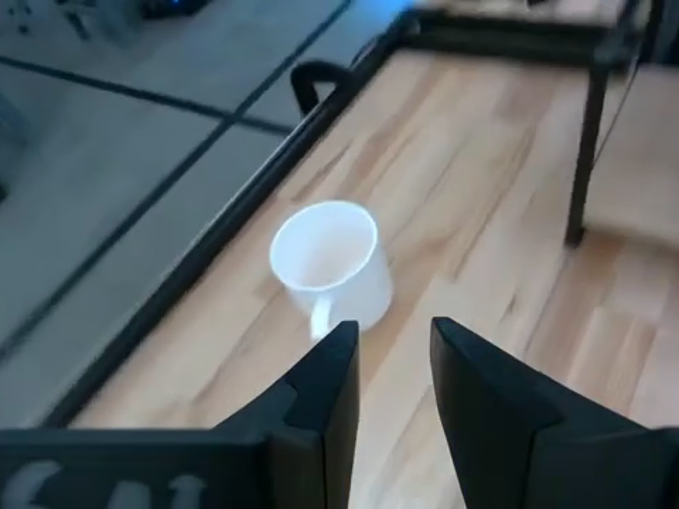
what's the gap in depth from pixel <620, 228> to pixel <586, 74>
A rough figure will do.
Depth difference is 191 mm.
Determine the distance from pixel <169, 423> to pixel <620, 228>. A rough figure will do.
That's roughly 405 mm.
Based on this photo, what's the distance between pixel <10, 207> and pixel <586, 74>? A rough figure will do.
Approximately 2622 mm.
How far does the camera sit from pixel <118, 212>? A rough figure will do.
2055 mm, roughly.
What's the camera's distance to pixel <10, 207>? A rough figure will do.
It's roughly 2307 mm from the lens.
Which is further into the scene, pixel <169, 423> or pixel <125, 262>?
The more distant is pixel <125, 262>.
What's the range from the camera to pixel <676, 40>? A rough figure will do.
Estimated at 448 mm.
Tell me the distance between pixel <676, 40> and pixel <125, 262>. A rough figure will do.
Roughly 1841 mm.
